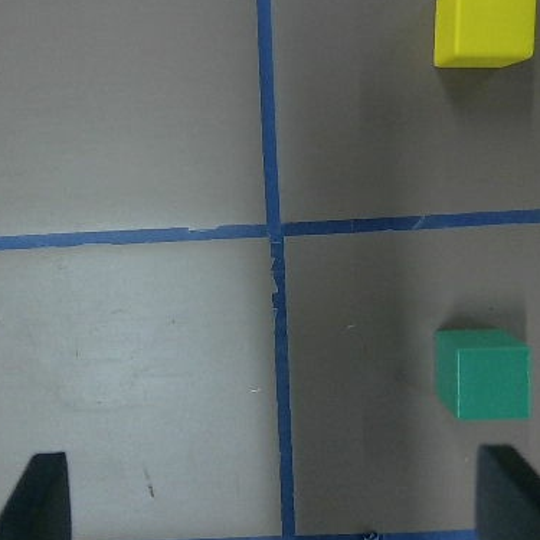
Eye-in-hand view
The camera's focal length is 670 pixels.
In this gripper camera view, is the green block at 481,365 narrow enough to fit between fingers that open to 0.1 meters?
=> Yes.
In the image, should the green block at 481,365 move up or down to reach the yellow cube at 486,13?
=> Up.
Which way should someone move the green block at 481,365 so it appears centred left-to-right in the photo, with the camera unchanged?
=> Left.
